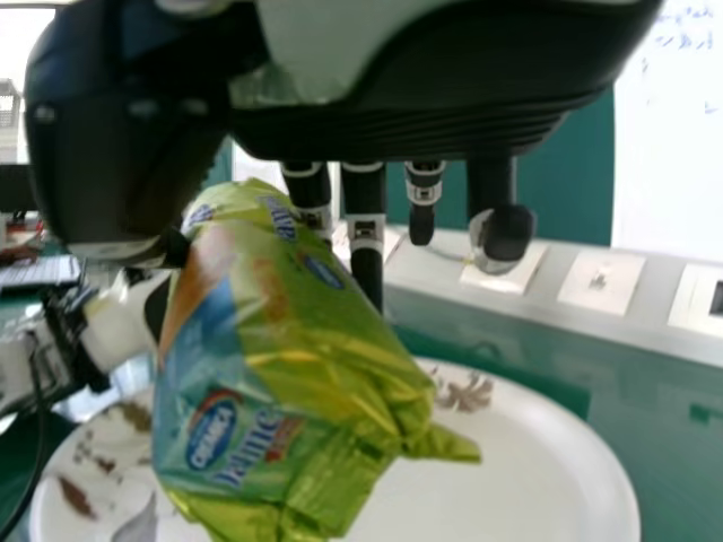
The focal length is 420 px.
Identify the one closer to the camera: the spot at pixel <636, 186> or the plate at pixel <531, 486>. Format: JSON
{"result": "plate at pixel <531, 486>"}

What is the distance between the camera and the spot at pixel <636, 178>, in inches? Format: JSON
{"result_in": 16.2}

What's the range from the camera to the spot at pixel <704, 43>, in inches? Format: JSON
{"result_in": 13.0}

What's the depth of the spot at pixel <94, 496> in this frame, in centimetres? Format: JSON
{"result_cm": 14.9}

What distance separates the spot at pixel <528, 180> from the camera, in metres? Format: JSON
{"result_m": 0.499}

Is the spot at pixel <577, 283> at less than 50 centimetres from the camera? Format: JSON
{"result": true}

